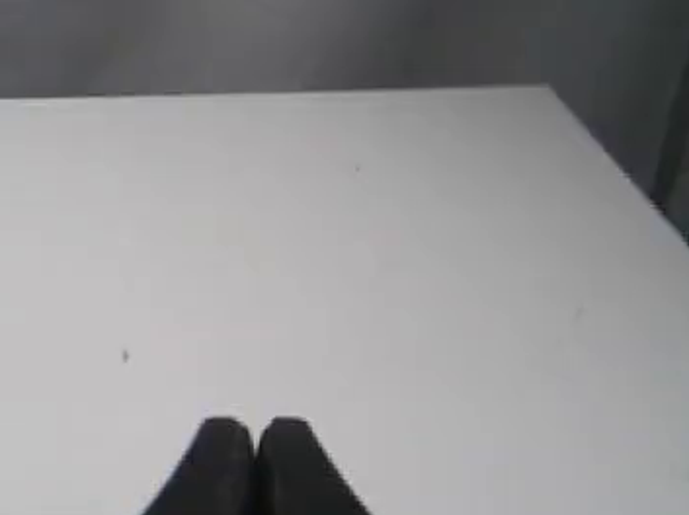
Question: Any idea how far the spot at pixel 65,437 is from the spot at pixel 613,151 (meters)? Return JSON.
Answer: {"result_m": 0.77}

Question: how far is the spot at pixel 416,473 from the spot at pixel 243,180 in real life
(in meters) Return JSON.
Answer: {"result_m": 0.25}

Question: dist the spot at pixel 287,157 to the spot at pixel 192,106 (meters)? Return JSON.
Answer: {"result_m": 0.10}

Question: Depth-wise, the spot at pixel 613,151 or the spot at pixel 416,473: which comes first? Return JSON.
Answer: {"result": "spot at pixel 416,473"}

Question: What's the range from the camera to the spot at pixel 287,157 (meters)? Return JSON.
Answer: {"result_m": 0.60}

